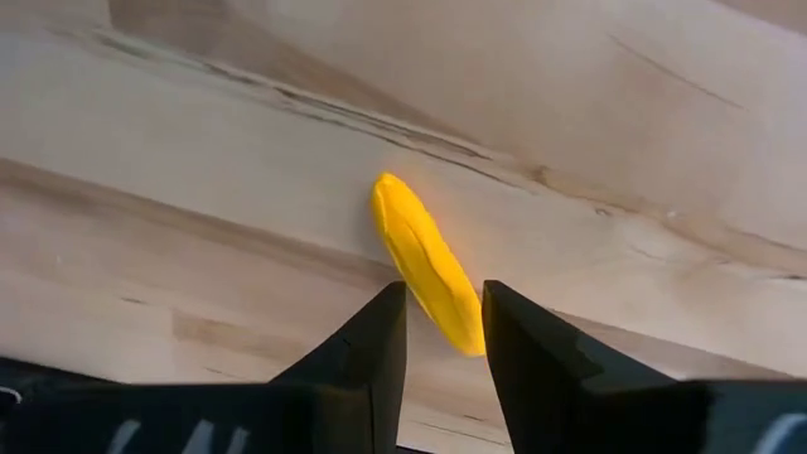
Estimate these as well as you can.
The yellow banana: lateral and vertical shift needed to align the TCP? Reply in plain English. Answer: 0.006 metres to the left and 0.006 metres up in the gripper frame.
How far ahead of the fingertips is the yellow banana, measured along the gripper's pointing direction? Reply in plain English. Answer: Something like 0.008 metres.
